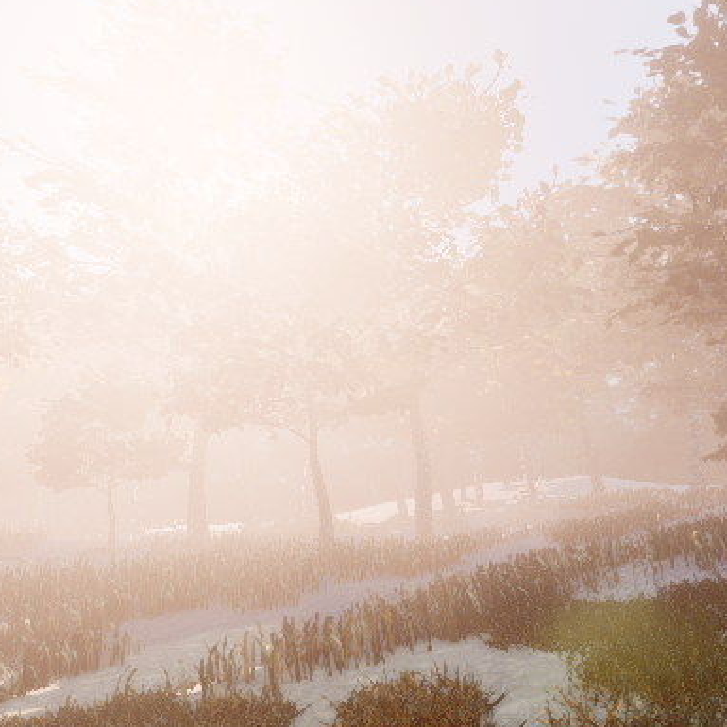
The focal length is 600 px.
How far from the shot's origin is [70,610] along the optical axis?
2424 centimetres

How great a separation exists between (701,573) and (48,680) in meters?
18.4

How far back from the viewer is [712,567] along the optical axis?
1661 centimetres

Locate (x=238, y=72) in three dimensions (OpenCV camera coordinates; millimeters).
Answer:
(-8968, -21660, 50224)

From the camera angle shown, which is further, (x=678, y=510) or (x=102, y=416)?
(x=102, y=416)

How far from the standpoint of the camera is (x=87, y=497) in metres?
74.0

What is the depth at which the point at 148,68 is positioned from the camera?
45617 millimetres

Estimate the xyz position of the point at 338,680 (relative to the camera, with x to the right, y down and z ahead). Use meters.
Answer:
(-0.46, 6.36, 11.60)

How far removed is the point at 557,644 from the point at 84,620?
1810 centimetres

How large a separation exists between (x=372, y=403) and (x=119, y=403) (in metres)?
18.5

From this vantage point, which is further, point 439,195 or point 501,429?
point 501,429

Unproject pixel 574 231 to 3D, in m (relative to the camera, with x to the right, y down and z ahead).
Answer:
(17.80, -10.81, 49.87)

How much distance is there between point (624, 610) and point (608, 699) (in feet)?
15.0

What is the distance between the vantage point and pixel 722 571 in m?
16.1

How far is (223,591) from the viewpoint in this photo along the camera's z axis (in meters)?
26.5

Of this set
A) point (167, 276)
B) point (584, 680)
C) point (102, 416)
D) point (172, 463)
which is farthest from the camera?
point (172, 463)

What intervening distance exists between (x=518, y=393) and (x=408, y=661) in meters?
55.2

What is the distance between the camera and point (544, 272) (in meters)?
45.2

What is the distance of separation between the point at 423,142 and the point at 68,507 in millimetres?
66581

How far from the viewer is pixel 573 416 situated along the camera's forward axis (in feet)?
217

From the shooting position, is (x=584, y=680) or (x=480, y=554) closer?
(x=584, y=680)

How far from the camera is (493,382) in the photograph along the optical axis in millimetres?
65618

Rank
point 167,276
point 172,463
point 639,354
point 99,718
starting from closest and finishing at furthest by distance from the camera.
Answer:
1. point 99,718
2. point 167,276
3. point 172,463
4. point 639,354
